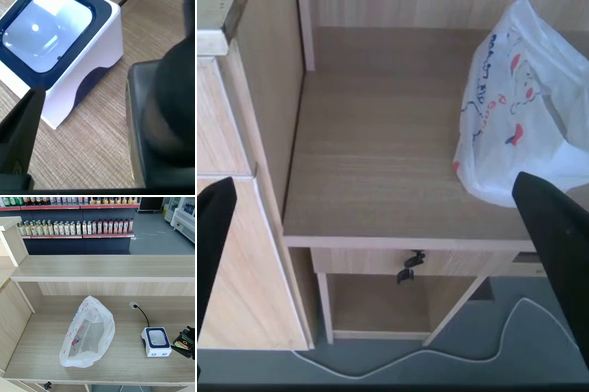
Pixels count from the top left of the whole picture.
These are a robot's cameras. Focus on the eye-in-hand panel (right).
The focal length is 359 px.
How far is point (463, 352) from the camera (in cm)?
105.7
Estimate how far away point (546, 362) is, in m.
1.052
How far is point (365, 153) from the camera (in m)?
0.524
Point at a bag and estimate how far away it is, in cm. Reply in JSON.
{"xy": [536, 103], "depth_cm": 38.9}
